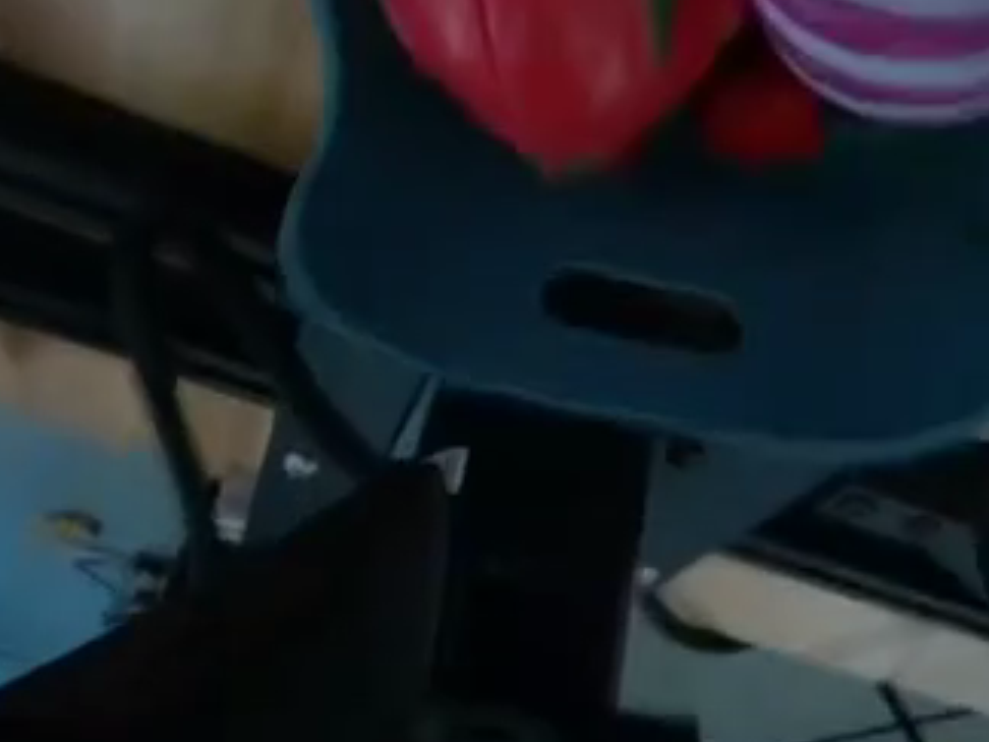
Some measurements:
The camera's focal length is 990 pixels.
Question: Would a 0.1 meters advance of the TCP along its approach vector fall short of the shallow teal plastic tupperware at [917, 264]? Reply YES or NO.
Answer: NO

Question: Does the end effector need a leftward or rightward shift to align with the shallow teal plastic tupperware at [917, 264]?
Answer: Measured against the claw, the shallow teal plastic tupperware at [917, 264] lies right.

